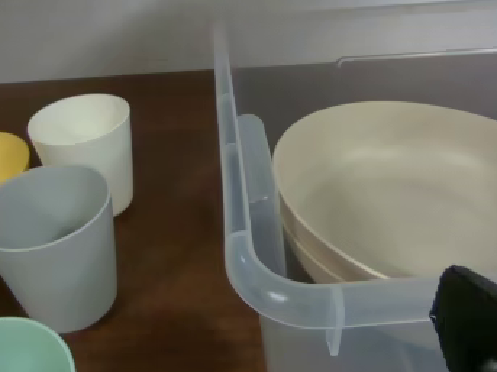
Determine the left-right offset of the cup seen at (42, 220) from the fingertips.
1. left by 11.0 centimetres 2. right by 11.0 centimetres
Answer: 1. left by 11.0 centimetres
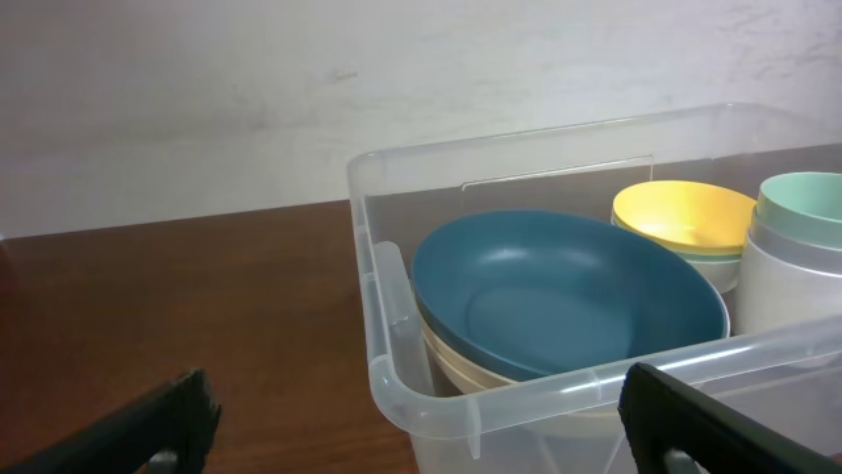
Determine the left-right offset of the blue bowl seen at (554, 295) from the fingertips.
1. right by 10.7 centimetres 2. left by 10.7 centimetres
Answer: 1. right by 10.7 centimetres
